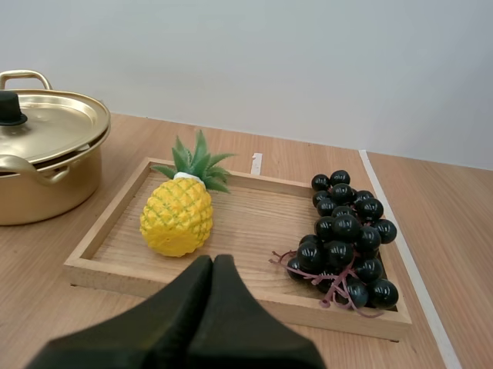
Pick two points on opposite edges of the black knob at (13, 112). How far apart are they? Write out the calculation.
Actual size: about 2.9 cm
Opposite edges: (13, 92), (13, 125)
Size in pixels = 125 - 92 = 33 px
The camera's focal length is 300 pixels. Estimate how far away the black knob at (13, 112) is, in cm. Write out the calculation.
Distance from the camera = focal length * actual size / size in pixels = 300 * 2.9 / 33 = 26.4 cm
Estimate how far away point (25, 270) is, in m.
0.240
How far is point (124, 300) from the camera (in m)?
0.229
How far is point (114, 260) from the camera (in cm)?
24.7
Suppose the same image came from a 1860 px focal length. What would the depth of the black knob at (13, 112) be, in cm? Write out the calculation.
Distance from the camera = focal length * actual size / size in pixels = 1860 * 2.9 / 33 = 163.5 cm
